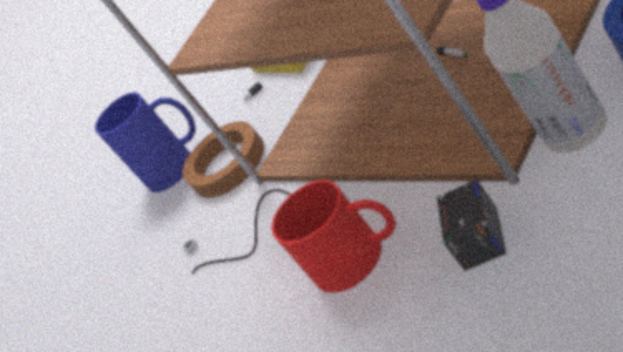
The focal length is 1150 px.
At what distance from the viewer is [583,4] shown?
1254mm

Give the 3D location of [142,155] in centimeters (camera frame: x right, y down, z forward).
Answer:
(-21.6, -2.6, 145.5)

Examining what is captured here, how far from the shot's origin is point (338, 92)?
140.4 centimetres

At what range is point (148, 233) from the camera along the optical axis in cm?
144.4

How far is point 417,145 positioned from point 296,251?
0.200 meters

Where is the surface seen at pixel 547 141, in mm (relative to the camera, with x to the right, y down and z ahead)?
(227, -33, 1131)

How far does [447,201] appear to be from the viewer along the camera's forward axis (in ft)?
3.616

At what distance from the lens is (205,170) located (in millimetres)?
1469

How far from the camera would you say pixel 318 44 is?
1128mm

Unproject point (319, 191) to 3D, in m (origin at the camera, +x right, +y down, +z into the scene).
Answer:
(0.008, 0.016, 1.183)

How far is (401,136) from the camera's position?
4.171ft

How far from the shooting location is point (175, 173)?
148.3 cm

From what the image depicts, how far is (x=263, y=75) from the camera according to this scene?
155.8 cm
